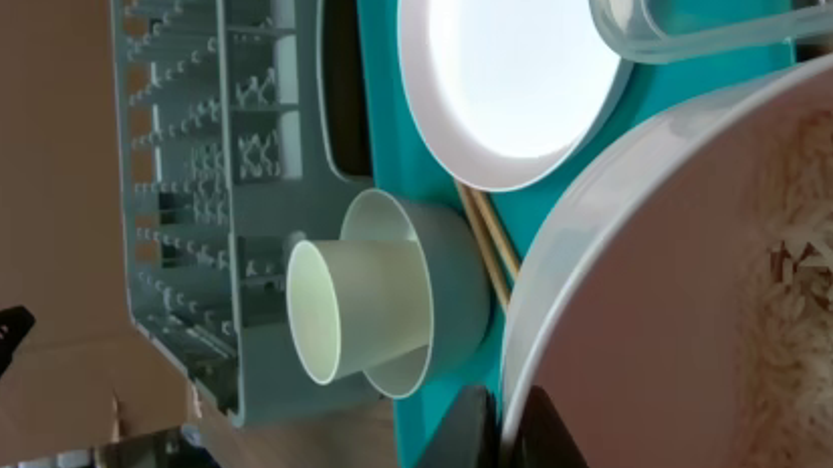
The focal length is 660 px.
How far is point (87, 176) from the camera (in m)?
0.879
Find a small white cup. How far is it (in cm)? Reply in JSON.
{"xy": [355, 281], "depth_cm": 34.0}
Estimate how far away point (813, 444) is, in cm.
14.3
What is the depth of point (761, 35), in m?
0.138
